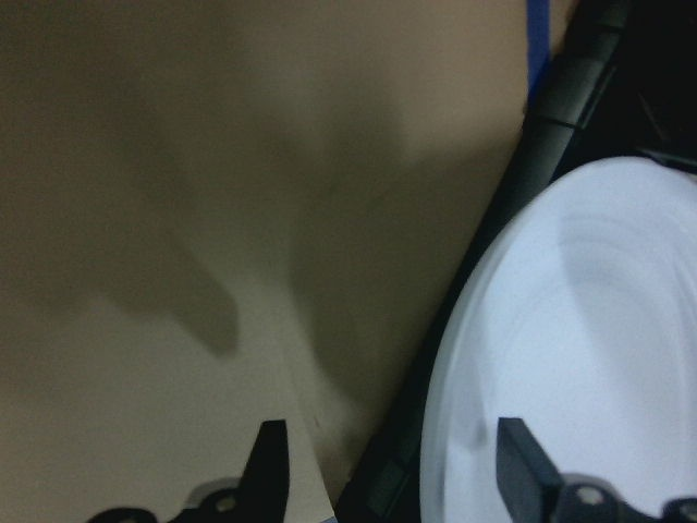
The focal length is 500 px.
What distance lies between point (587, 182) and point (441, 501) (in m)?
0.13

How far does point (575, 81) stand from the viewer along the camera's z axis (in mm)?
212

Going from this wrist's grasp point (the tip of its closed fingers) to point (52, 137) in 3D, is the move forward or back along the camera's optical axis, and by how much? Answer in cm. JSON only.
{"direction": "back", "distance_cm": 2.2}

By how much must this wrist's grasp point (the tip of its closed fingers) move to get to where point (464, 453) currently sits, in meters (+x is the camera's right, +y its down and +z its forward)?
(0.029, 0.012, 0.023)

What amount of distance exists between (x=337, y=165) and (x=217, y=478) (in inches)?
5.16

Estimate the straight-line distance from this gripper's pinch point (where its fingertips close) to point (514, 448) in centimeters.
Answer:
4.3

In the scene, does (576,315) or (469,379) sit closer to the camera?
(469,379)

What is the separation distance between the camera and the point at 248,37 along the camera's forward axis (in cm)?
15.4

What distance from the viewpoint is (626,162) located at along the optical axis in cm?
19.8

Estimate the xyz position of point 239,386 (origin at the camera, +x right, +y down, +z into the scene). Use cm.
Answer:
(-4.3, 4.7, 19.0)

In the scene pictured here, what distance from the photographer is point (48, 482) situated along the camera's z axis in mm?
172

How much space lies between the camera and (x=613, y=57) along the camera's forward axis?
0.682ft

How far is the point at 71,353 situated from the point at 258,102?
100 mm

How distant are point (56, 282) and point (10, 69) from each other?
6.0 centimetres

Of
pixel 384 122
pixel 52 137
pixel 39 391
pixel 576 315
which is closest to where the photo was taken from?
pixel 52 137

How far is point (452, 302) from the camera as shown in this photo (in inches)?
9.04

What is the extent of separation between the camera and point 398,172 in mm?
197

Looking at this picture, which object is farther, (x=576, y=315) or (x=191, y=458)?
(x=576, y=315)

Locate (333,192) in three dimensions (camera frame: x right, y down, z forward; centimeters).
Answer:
(-0.7, -2.5, 18.7)

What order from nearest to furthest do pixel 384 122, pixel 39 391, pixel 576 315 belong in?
pixel 39 391 < pixel 384 122 < pixel 576 315

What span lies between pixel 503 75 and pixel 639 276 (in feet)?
0.35

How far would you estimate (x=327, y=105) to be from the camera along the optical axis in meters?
0.17

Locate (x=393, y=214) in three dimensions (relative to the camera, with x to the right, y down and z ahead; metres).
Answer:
(0.016, -0.019, 0.202)

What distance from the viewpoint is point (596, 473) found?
227 millimetres

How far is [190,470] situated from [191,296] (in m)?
0.07

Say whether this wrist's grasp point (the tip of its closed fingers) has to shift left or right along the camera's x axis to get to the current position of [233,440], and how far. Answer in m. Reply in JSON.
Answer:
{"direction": "left", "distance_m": 0.059}

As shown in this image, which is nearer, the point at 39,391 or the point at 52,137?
the point at 52,137
